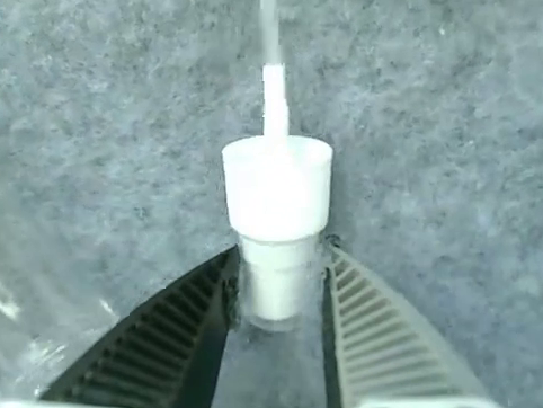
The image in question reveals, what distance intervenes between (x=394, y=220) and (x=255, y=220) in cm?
3.9

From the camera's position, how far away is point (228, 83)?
11.5cm

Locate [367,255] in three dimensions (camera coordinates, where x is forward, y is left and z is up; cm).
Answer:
(12.7, -2.4, -1.3)

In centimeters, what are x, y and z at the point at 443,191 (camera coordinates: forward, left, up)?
(12.1, -4.0, 0.3)

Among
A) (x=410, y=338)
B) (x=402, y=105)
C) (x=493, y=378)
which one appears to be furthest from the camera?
(x=493, y=378)

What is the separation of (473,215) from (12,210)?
0.371ft

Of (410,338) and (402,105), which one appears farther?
(402,105)

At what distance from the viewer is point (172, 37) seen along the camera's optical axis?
4.40 inches

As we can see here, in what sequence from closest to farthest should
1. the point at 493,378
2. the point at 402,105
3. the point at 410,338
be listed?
the point at 410,338 → the point at 402,105 → the point at 493,378

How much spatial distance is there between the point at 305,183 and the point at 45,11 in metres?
0.070

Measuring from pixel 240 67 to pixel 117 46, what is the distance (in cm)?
2.8

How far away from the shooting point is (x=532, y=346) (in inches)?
5.25

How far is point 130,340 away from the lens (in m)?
0.096

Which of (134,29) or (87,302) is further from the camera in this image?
(87,302)

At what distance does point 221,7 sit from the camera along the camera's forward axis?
0.109 metres

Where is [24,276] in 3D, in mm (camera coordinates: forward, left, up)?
(133, 65, -19)

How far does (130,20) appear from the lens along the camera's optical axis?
0.111 metres

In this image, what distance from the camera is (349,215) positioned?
4.87 inches

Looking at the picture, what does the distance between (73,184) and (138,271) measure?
27mm

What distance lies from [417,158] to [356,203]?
17mm

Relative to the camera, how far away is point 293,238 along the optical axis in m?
0.105

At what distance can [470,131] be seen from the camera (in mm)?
116
